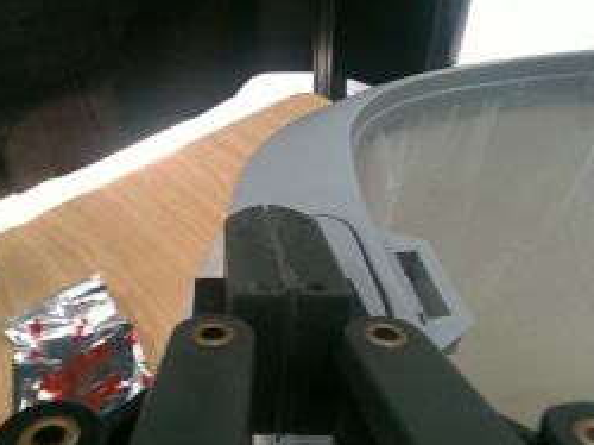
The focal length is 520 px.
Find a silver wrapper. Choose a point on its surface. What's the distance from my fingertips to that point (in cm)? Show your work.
Where the fingertips would meet: at (263, 251), depth: about 11.2 cm
Silver wrapper: at (77, 353), depth: about 40.5 cm
Forward = object depth - fingertip depth = 40.5 - 11.2 = 29.3 cm
Right of the fingertips: about -12.3 cm
Down from the fingertips: about 9.8 cm
Total distance = sqrt(forward^2 + right^2 + down^2) = sqrt(29.3^2 + (-12.3)^2 + 9.8^2) = 33.3 cm
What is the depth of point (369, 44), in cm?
156.1
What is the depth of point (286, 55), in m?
1.670
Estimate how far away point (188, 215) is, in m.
0.529
